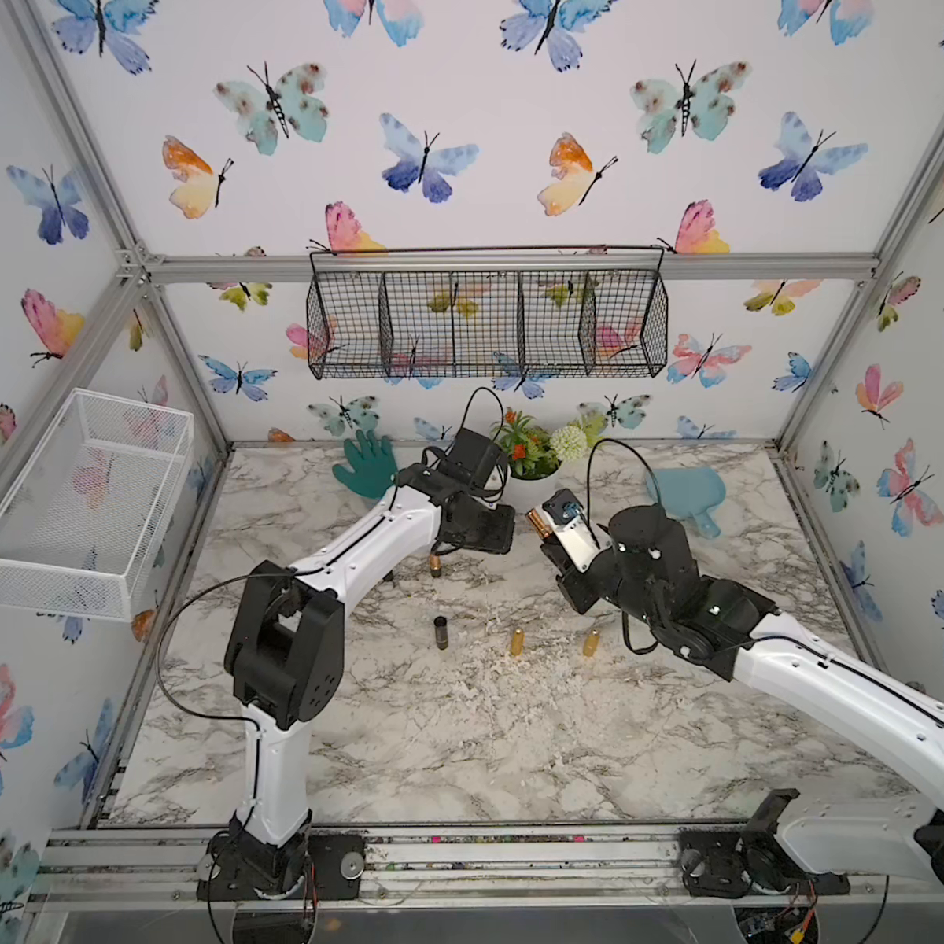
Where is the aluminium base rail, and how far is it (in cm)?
(80, 865), 76.3 cm
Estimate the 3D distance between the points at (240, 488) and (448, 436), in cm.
43.3
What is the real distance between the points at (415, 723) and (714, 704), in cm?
44.9
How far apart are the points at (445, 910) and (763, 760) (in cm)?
47.9
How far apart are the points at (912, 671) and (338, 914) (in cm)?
94.5
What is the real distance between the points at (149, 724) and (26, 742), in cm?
15.5
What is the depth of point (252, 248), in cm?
95.5
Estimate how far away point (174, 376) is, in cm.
108.7
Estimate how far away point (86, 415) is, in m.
0.780
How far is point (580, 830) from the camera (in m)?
0.790
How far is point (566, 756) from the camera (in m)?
0.844
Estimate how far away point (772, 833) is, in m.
0.638
